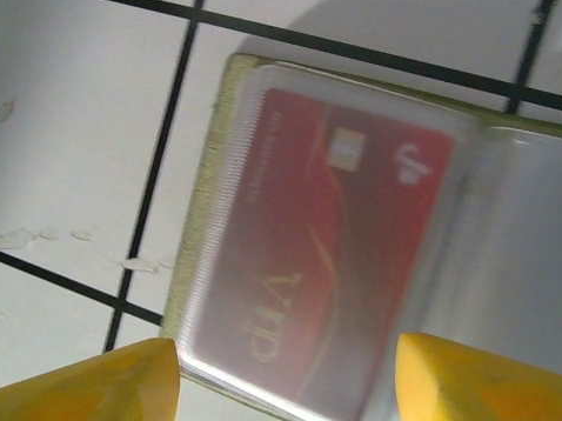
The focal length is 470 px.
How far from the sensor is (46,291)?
0.166 metres

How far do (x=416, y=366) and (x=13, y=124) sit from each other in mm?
156

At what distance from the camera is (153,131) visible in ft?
0.499

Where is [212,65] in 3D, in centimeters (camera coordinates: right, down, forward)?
(-2.2, -4.6, 14.6)

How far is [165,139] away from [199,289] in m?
0.050

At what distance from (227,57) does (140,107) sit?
1.34 inches

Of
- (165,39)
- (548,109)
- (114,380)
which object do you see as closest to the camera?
(114,380)

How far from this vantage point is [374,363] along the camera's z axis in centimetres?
13.4

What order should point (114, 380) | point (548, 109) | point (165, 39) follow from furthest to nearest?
point (165, 39), point (548, 109), point (114, 380)

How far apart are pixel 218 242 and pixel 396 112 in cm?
6.5

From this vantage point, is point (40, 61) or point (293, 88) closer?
point (293, 88)

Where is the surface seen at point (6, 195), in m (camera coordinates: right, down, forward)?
(-0.100, -0.005, 0.166)

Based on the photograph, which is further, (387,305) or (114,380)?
(387,305)

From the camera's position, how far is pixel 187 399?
0.512ft

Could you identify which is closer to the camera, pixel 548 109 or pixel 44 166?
pixel 548 109

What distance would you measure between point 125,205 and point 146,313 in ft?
0.122

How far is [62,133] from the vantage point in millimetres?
159

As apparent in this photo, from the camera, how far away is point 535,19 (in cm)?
12.6

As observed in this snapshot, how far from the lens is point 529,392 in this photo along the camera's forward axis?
0.071m

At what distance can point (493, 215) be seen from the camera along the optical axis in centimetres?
13.2

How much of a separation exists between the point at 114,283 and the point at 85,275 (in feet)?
0.038

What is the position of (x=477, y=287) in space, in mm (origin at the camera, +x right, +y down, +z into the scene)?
(57, 22, 135)

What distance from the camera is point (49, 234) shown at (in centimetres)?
16.3
